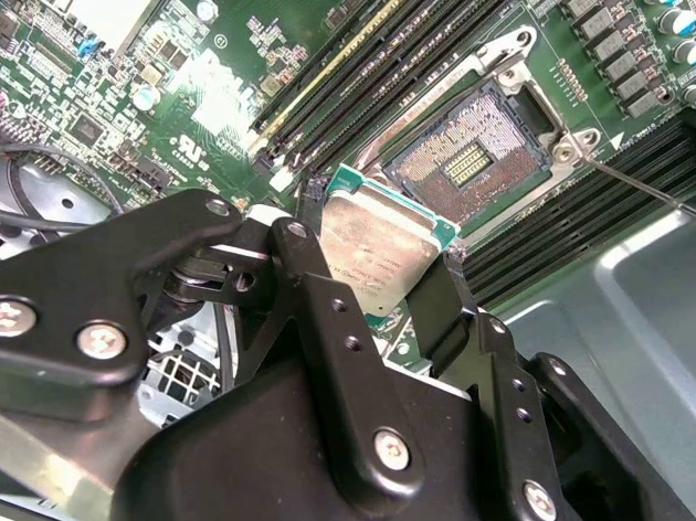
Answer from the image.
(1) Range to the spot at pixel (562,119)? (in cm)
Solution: 18.8
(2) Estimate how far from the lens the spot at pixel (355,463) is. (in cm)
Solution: 6.0
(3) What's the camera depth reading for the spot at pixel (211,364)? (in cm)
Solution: 28.3
